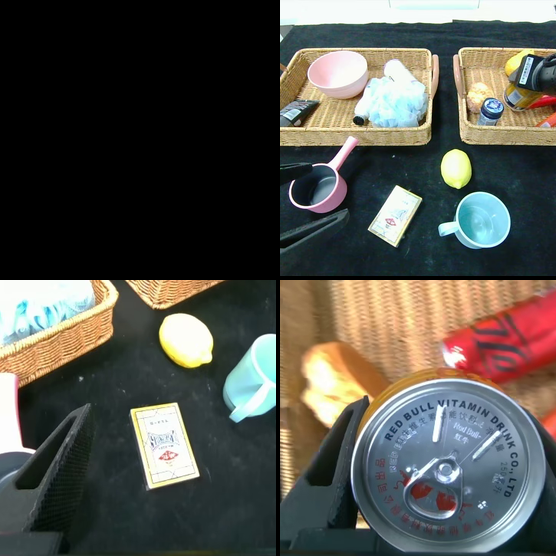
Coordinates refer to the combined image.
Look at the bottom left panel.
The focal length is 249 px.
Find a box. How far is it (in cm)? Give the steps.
Position in the image: (164, 445)
Opposite edges: (156, 406), (173, 483)
Apparent size = sqrt((173 - 156)**2 + (483 - 406)**2) = 79 px
Real size ~ 9.7 cm
Depth = focal length * real size / apparent size = 249 * 9.7 / 79 = 30.6 cm
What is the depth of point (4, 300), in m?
0.237
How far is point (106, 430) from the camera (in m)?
0.302
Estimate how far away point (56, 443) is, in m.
0.091
